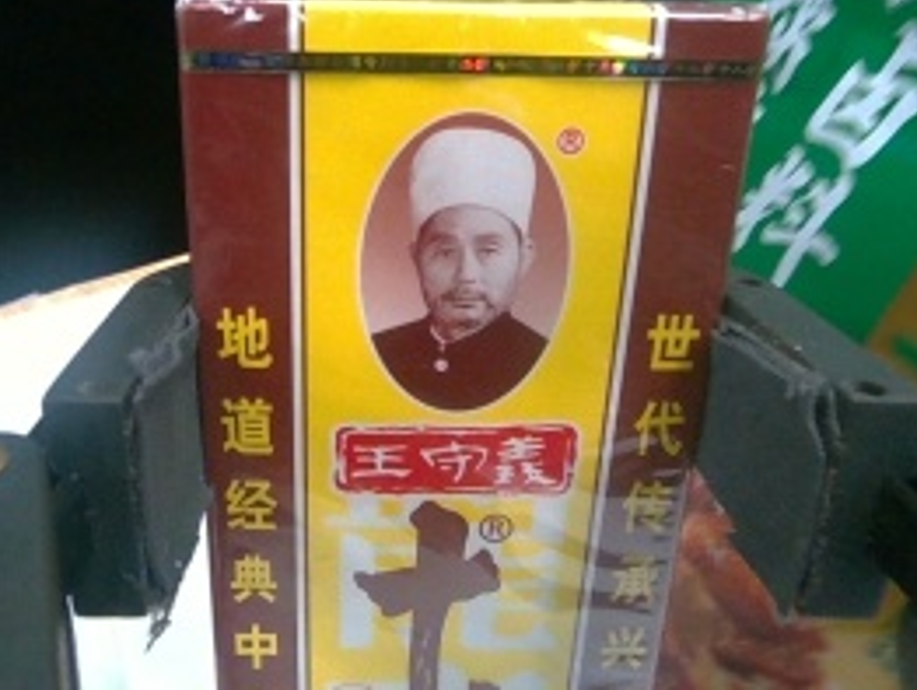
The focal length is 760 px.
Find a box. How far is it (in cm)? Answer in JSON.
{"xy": [460, 359], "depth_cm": 8.4}
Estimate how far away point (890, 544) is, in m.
0.067
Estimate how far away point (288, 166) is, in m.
0.078
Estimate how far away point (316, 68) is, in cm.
7.5
